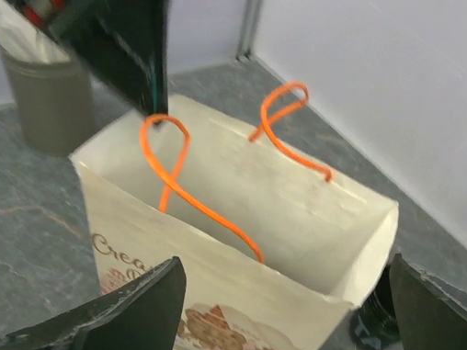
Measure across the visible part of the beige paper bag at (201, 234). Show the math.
True size ≈ 20.9 cm
Edge pixels: (73, 162), (344, 316)
Apparent size = √((344 − 73)² + (316 − 162)²) = 312 px
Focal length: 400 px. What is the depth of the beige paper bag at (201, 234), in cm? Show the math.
Depth = focal length × true size / apparent size = 400 × 20.9 / 312 = 26.8 cm
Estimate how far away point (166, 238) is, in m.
0.275
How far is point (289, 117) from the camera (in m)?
0.828
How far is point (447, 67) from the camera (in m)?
0.662
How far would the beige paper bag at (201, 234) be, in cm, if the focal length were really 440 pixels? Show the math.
Depth = focal length × true size / apparent size = 440 × 20.9 / 312 = 29.5 cm
